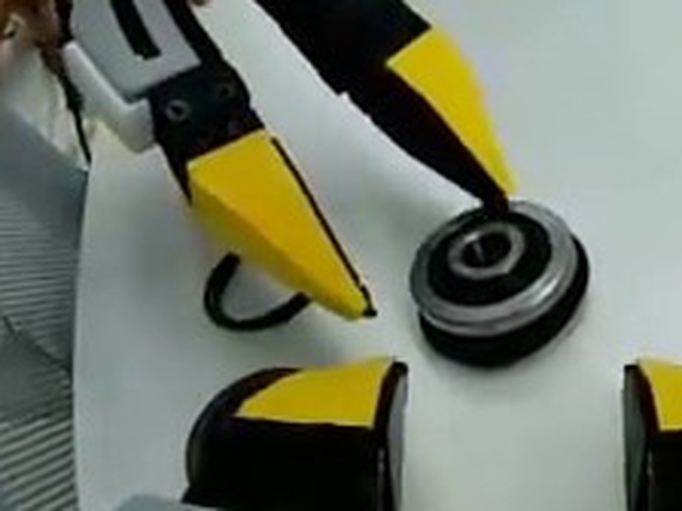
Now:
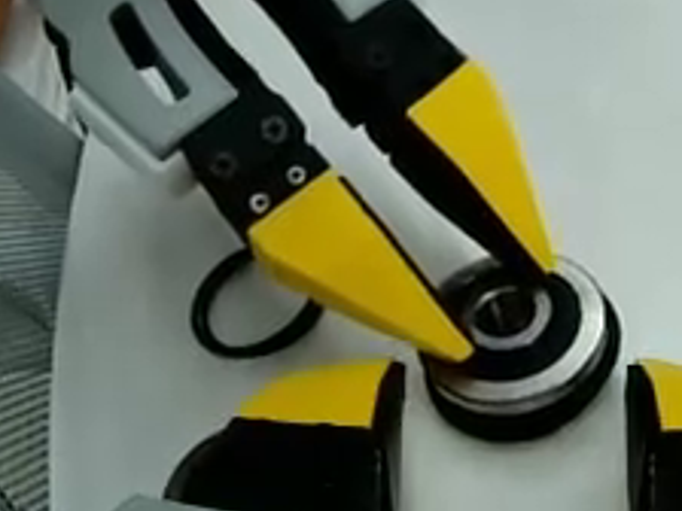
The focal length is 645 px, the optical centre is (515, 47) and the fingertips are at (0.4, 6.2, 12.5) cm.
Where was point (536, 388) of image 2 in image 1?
[512, 309]
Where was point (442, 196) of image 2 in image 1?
[421, 145]
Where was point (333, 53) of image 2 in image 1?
[322, 28]
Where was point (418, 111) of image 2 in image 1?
[395, 62]
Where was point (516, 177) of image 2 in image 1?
[478, 118]
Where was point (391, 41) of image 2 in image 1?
[370, 13]
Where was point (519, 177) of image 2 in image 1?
[480, 118]
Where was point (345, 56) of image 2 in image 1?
[332, 27]
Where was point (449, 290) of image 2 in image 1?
[439, 238]
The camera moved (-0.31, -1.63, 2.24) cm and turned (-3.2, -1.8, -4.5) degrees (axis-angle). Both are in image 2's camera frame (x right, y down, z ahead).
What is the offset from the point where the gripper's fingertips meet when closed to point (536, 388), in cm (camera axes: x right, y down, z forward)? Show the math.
In image 1: (512, 309)
Lens distortion: too large to triangulate
Depth ≈ 11.4 cm
Right of the camera ≈ 0.4 cm
Down from the camera ≈ 6.7 cm
From the fingertips = (right, down, depth) − fingertips = (0.4, 6.7, 11.4) − (0.4, 6.2, 12.5) = (0.0, 0.5, -1.1) cm
Would the fingertips close on that exact spot? yes
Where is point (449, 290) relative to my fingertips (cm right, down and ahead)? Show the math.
In image 1: (439, 238)
Lens distortion: small
Without the rotation = (439, 238) rotated by (3.2, 1.8, 4.5) degrees = (447, 193)
Parallax in y = 193 − 290 = -97 px
Pixels from centre = 193 − 47 = 146 px
Depth = (focal length × move down − pixels from centre × move ahead) / parallax = (645 × (-1.63) − 146 × 2.24) / (-97) = (-1051.35 − 327.04) / (-97) = -1378.39 / (-97) = 14.2 cm
Right of the camera ≈ -1.5 cm
Down from the camera ≈ 5.7 cm
From the fingertips = (right, down, depth) − fingertips = (-1.5, 5.7, 14.2) − (0.4, 6.2, 12.5) = (-1.9, -0.5, 1.7) cm
Would the fingertips close on that exact spot? no
